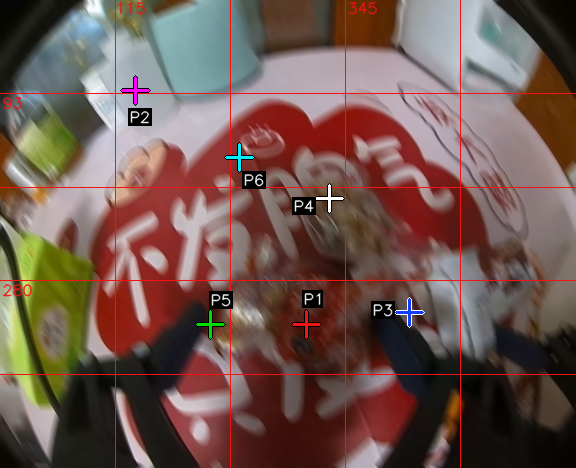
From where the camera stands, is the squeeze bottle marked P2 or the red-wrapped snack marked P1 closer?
The red-wrapped snack, I think.
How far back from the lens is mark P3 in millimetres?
Estimated at 112 mm.
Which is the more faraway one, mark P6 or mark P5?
I'd go with mark P6.
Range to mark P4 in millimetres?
Close to 111 mm.
